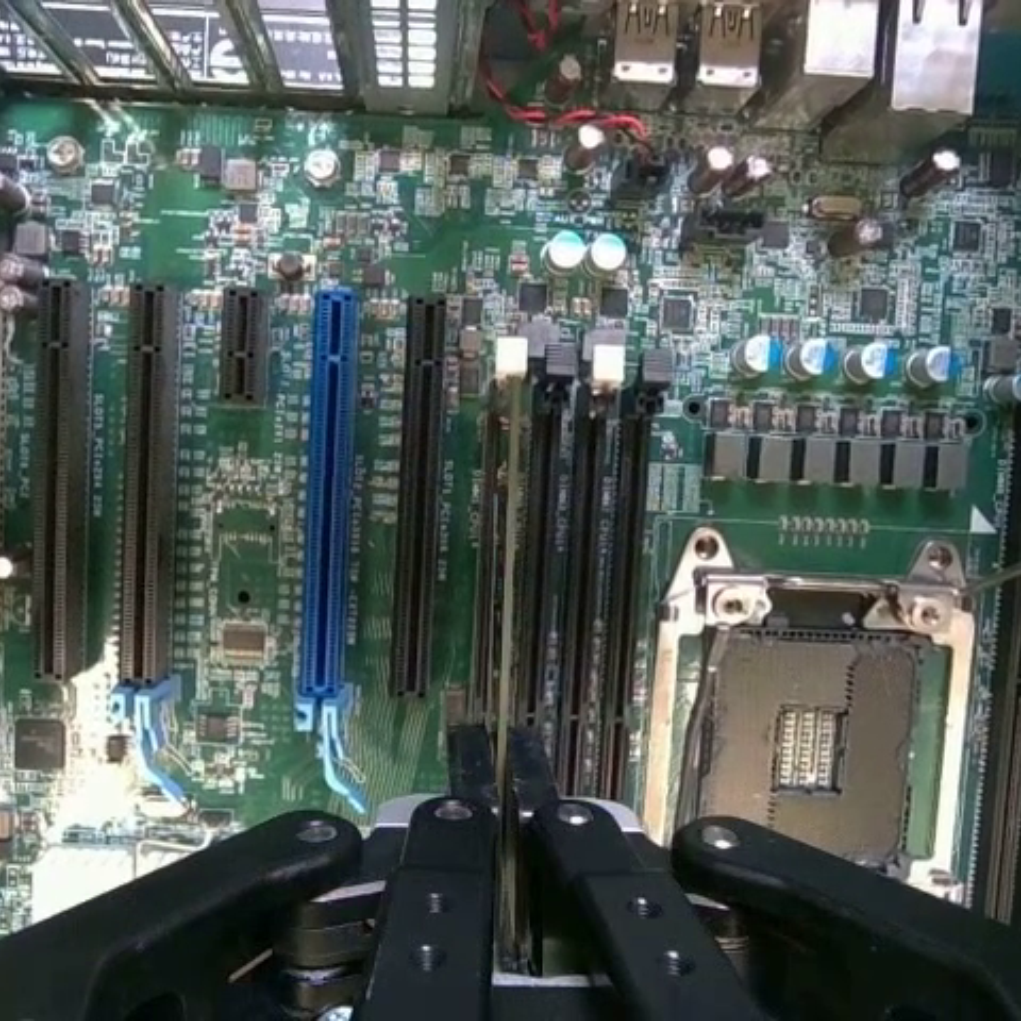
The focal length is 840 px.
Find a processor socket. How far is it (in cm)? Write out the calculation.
Pixel: (809, 747)
Endpoints: (650, 703), (967, 721)
Size in the image = √((967 - 650)² + (721 - 703)²) = 318 px
Real size ≈ 7.7 cm
Distance from the camera = focal length × real size / size in the image = 840 × 7.7 / 318 = 20.3 cm
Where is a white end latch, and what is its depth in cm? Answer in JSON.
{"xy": [509, 358], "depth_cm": 17.3}
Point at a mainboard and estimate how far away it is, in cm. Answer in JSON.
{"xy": [232, 554], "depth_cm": 19.3}
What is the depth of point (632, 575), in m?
0.19
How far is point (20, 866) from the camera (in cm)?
19.7
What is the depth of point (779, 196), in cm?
19.0
